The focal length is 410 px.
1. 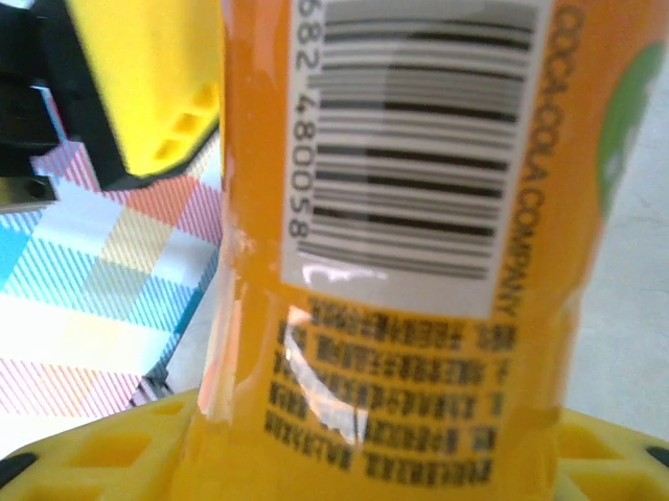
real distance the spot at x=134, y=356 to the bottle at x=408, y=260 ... 75.2 cm
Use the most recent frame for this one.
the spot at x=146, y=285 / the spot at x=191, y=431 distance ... 66.8 cm
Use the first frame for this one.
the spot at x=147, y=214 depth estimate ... 64.2 cm
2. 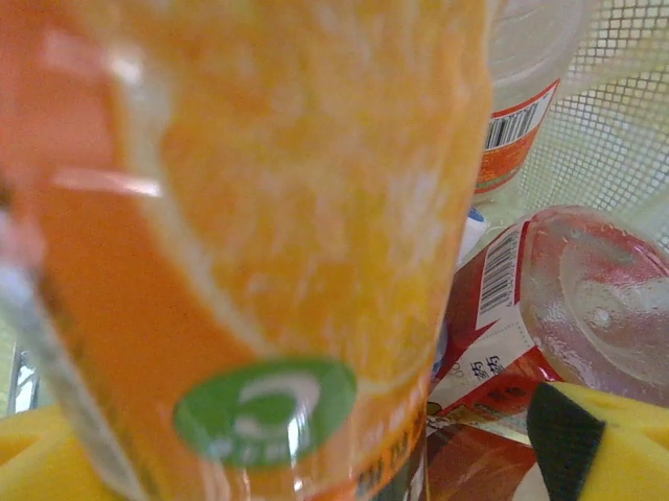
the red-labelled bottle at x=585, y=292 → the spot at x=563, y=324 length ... 1.5 cm
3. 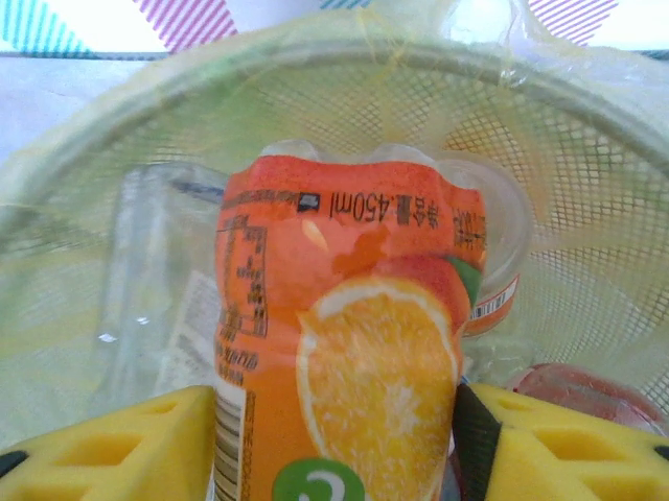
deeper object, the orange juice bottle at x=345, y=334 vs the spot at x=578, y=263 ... the spot at x=578, y=263
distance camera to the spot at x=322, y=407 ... 7.8 cm
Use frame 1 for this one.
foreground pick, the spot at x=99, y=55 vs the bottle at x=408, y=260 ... the bottle at x=408, y=260
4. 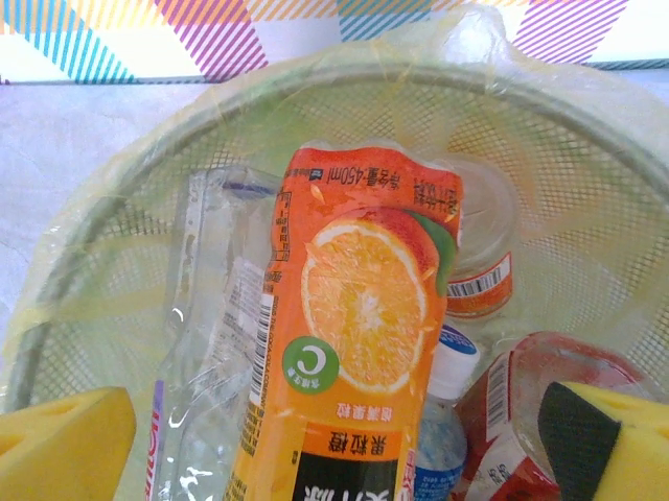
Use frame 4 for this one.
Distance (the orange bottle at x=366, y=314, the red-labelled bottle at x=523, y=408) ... 8.6 cm
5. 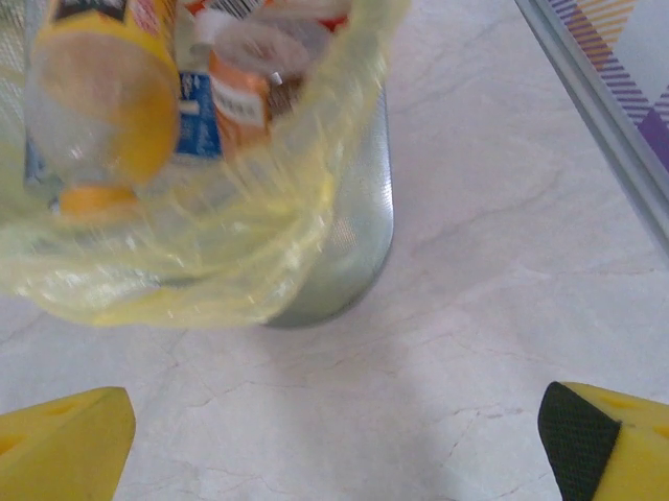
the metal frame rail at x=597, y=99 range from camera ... 46.6 cm
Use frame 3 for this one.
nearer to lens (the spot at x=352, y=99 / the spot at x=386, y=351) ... the spot at x=386, y=351
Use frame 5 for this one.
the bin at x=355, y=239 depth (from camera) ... 30.5 cm
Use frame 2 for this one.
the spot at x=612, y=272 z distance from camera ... 12.8 cm
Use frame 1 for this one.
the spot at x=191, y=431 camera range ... 6.7 cm
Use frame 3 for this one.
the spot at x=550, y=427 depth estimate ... 6.9 cm
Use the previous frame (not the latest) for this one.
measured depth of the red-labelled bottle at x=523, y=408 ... 15.3 cm
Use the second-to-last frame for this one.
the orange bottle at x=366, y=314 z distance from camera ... 11.3 cm
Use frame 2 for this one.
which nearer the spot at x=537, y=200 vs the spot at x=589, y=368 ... the spot at x=589, y=368
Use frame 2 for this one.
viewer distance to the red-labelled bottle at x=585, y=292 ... 12.2 cm
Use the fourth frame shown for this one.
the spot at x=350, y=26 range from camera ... 40.8 cm
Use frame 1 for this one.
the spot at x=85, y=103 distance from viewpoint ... 13.0 cm
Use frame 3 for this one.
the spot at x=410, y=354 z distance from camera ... 8.1 cm
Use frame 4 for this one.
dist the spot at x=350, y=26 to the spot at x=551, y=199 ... 31.4 cm
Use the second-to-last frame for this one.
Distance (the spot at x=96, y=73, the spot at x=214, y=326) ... 48.3 cm
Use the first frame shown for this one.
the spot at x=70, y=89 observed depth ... 13.2 cm
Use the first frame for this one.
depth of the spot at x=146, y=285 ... 67.4 cm
